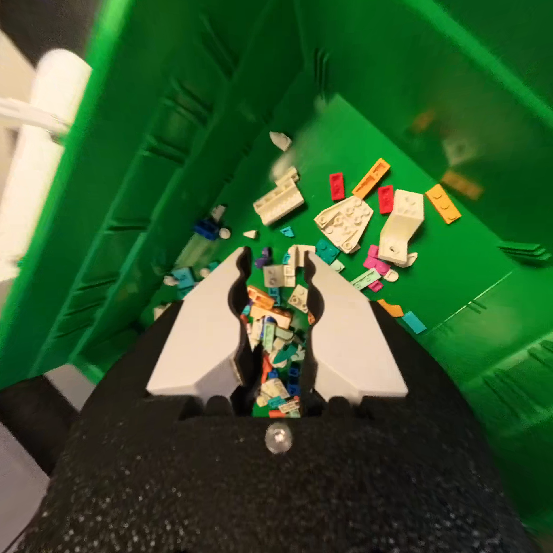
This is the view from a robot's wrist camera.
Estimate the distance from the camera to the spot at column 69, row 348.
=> 17.6 cm
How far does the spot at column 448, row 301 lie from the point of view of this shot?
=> 15.9 cm
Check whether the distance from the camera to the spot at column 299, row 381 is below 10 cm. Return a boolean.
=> false
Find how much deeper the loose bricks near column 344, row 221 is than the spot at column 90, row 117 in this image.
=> 7.7 cm
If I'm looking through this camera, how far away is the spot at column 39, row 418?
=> 163.1 cm
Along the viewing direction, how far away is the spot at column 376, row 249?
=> 15.7 cm
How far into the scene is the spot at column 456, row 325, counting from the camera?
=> 15.2 cm
